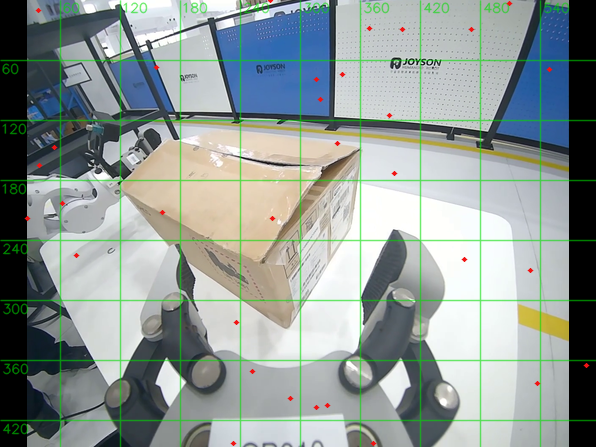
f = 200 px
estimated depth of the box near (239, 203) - 0.22 m
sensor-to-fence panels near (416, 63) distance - 1.65 m
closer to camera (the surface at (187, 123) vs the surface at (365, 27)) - The surface at (365, 27)
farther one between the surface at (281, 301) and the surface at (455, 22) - The surface at (455, 22)
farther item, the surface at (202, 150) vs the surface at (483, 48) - The surface at (483, 48)
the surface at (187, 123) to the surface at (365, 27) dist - 2.71 m
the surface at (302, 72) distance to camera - 2.16 m
